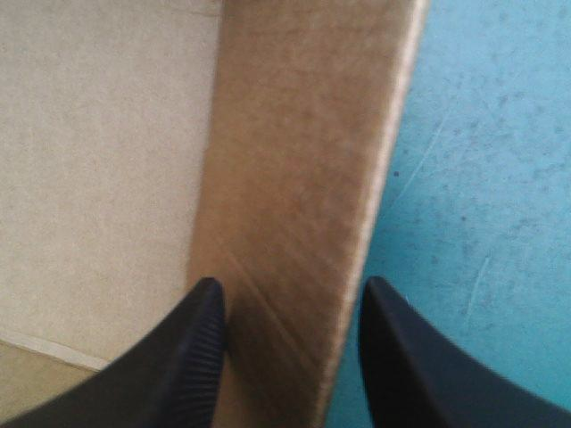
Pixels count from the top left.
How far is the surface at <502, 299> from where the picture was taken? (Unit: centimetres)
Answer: It's roughly 17.5 cm from the lens.
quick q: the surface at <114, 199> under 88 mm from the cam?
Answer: no
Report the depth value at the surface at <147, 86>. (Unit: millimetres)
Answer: Estimated at 191 mm.
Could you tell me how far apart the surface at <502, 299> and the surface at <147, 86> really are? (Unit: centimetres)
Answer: The distance is about 17.0 cm.
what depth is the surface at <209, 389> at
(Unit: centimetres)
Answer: Depth: 10.3 cm.
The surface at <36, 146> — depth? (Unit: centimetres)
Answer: 20.3 cm or so.
